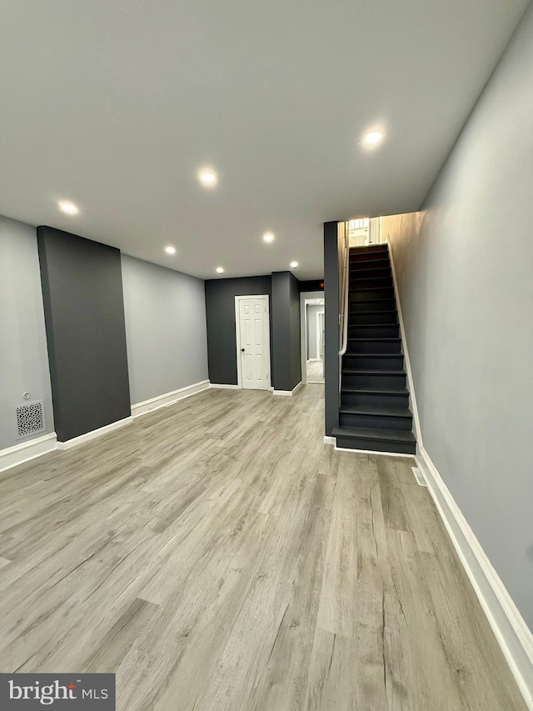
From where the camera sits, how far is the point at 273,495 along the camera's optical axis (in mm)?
2270

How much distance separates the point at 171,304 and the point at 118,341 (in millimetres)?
1538

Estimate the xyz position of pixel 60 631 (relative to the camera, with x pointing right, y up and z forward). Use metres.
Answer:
(-0.94, -1.26, 1.25)

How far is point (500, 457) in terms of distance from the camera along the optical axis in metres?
1.26

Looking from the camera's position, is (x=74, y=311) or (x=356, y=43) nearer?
(x=356, y=43)

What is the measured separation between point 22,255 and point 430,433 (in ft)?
15.1

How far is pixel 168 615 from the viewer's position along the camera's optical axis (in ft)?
4.28

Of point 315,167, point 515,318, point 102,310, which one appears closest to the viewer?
point 515,318

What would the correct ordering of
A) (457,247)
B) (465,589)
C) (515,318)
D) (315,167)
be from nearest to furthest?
(515,318) < (465,589) < (457,247) < (315,167)

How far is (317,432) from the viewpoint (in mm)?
3691

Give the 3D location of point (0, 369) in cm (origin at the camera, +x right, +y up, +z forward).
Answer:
(-278, -15, 284)

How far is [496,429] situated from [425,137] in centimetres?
186

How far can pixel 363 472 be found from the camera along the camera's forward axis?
2.60 meters

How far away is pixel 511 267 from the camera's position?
1.19 meters

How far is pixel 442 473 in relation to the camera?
6.79 ft

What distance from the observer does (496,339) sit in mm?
1304

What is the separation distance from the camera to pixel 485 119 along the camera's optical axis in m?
1.41

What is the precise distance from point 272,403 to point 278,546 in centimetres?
349

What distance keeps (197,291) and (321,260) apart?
2914mm

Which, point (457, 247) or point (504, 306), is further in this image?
point (457, 247)

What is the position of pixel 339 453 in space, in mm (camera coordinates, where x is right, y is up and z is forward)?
(809, -1081, 3020)

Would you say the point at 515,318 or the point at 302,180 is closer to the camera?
the point at 515,318

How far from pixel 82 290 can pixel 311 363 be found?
316 inches
